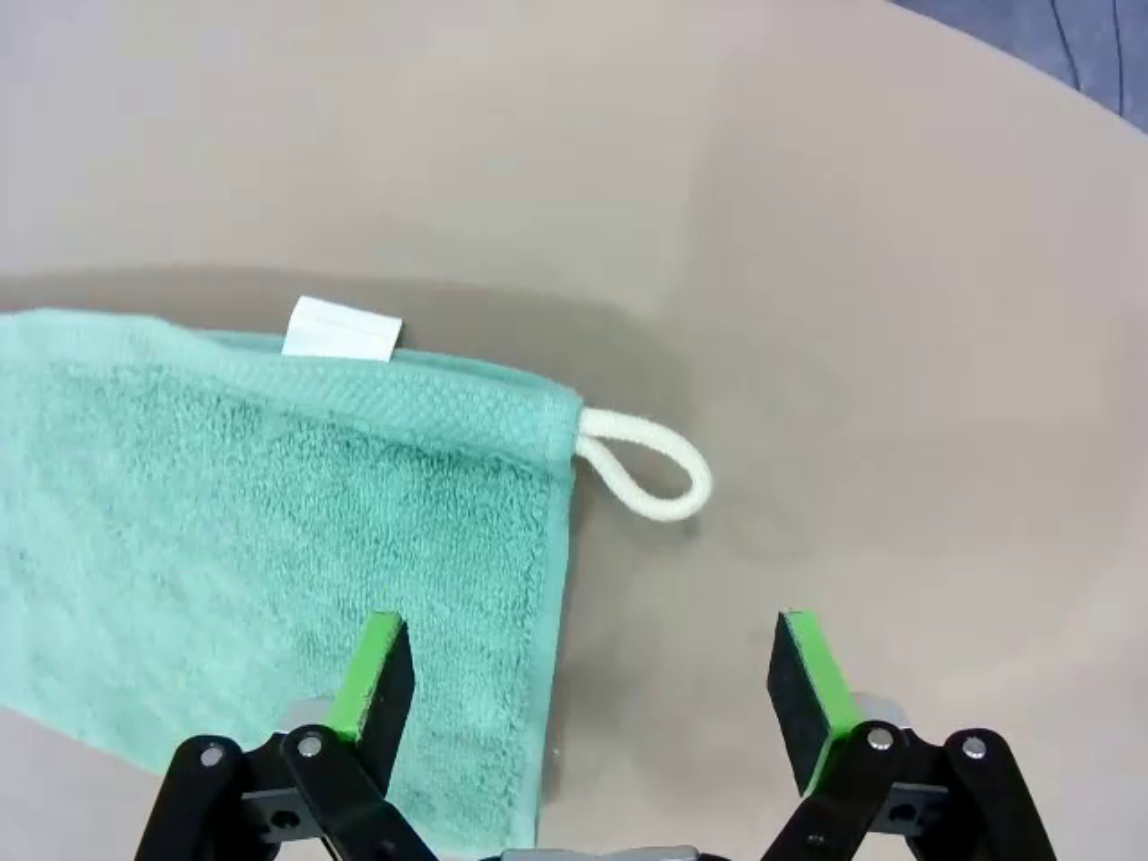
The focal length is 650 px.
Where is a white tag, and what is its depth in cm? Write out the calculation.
Pixel: (343, 329)
Opposite edges: (337, 357), (349, 308)
Apparent size = sqrt((349 - 337)**2 + (357 - 308)**2) = 50 px
Real size ~ 1.3 cm
Distance from the camera = focal length * real size / apparent size = 650 * 1.3 / 50 = 16.9 cm
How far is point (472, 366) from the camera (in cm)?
16.0
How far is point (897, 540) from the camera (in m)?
0.174
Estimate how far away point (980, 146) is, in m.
0.145
